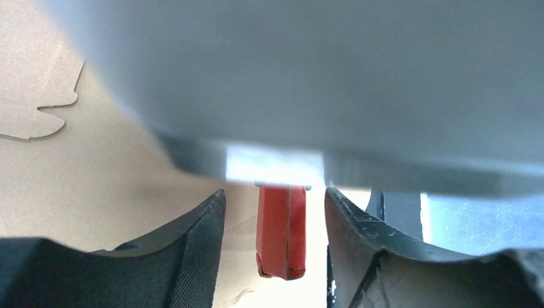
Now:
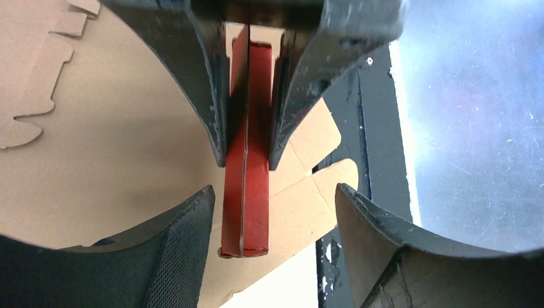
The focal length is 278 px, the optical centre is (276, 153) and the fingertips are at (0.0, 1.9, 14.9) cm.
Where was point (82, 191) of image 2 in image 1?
[102, 185]
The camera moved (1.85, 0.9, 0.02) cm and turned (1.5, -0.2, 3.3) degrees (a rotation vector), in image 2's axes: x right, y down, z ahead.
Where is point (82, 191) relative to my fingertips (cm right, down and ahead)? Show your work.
Match in image 1: (102, 185)
Lens distortion: small
Corrected for the turn = (102, 185) rotated by (-1.5, 0.2, -3.3) degrees = (105, 202)
Parallax in x = 105 − 82 = 23 px
Pixels from centre = 105 − 276 = -171 px
Depth = (focal length × move right − pixels from centre × move ahead) ÷ parallax = (278 × 1.85 − (-171) × 0.02) ÷ 23 = (514.3 − (-3.42)) ÷ 23 = 517.72 ÷ 23 = 22.5 cm
Right of the camera ≈ -15.9 cm
Down from the camera ≈ 3.1 cm
Offset = (right, down, depth) − fingertips = (-15.9, 3.1, 22.5) − (0.0, 1.9, 14.9) = (-15.9, 1.2, 7.6) cm
Between the fingers? no
